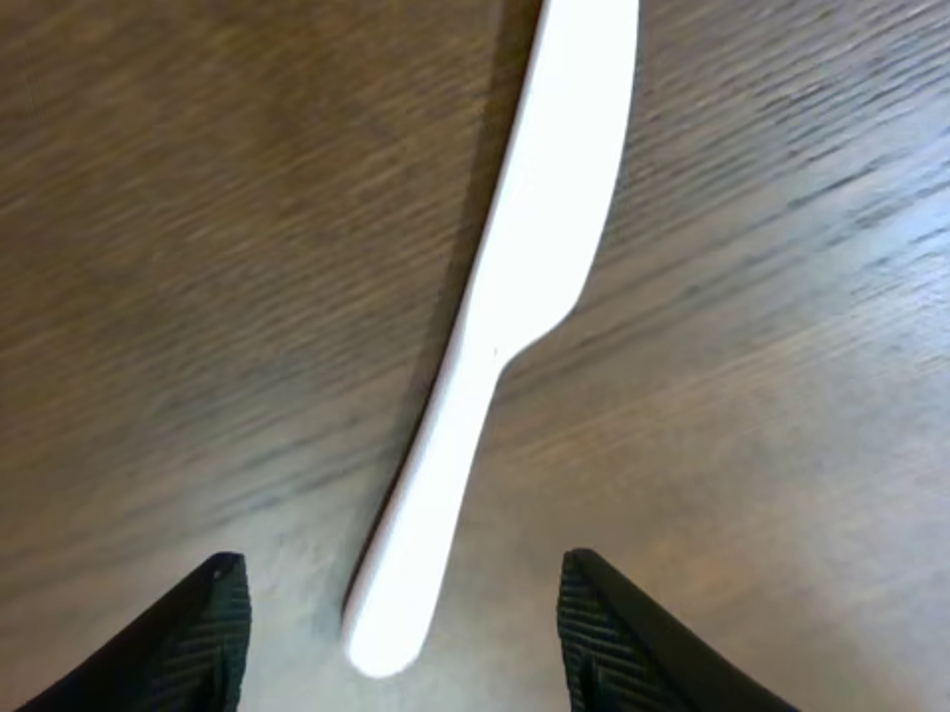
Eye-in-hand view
After mirroring the image horizontally, which of the two has the larger x coordinate, the white plastic knife at pixel x=550, y=209 or the white utensil handle at pixel x=395, y=592?

the white utensil handle

Name the side of the white plastic knife at pixel x=550, y=209 where the white utensil handle at pixel x=395, y=592 isn't, right or left.

right

